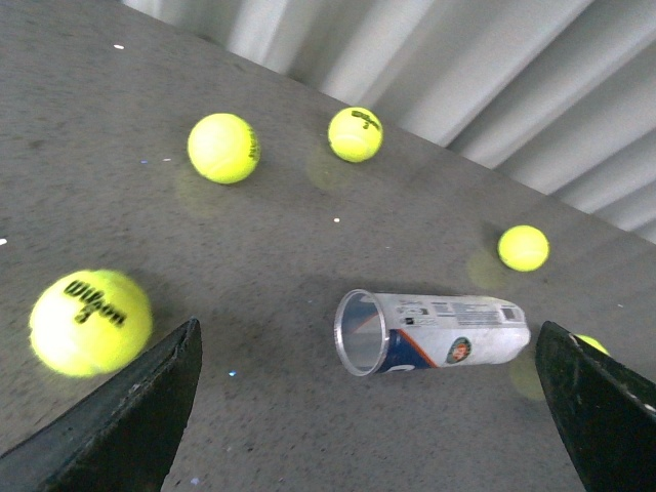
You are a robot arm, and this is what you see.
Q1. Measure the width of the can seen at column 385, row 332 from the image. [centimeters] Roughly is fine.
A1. 6

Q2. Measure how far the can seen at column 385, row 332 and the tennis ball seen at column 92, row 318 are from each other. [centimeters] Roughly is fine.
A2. 21

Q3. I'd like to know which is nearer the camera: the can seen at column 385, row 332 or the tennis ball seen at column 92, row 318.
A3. tennis ball

